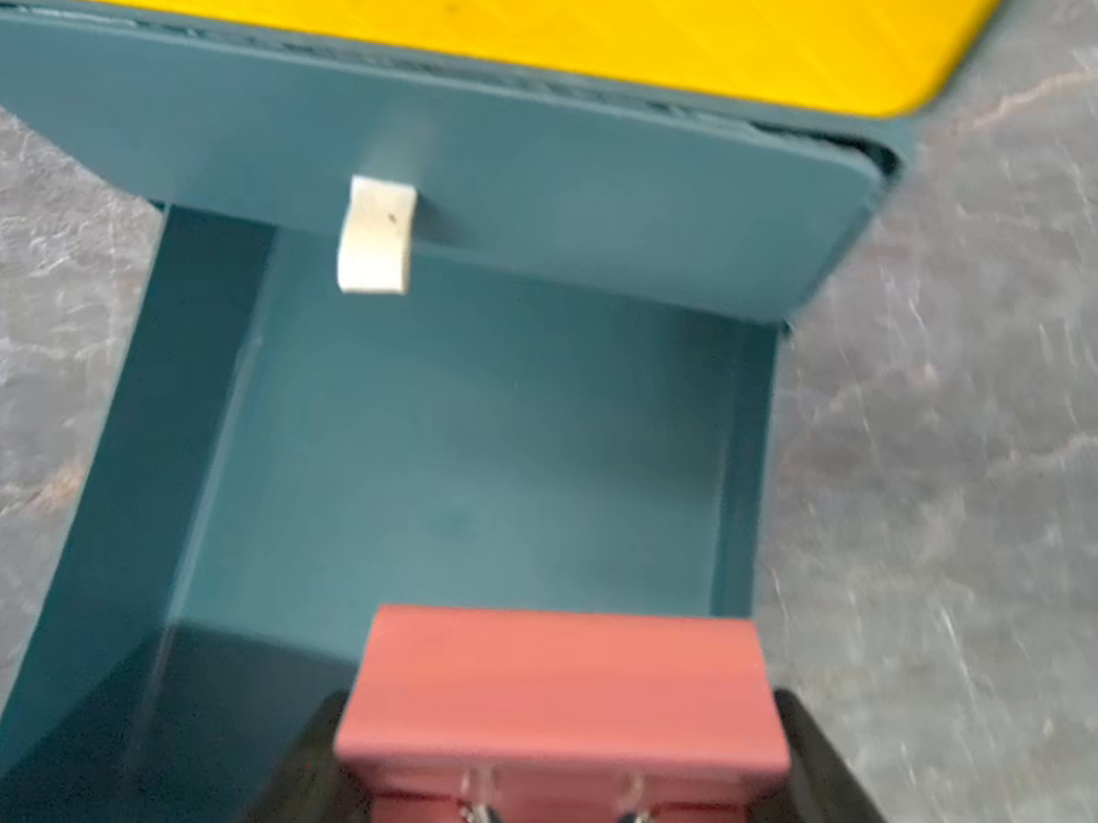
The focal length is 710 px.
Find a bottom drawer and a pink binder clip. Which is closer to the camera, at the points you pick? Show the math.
Bottom drawer: at (492, 440), depth ≈ 24.7 cm
Pink binder clip: at (568, 724), depth ≈ 7.7 cm
Depths: 7.7 < 24.7
Closer: pink binder clip
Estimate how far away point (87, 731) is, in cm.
20.9
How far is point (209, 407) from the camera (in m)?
0.247
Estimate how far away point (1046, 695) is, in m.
0.211
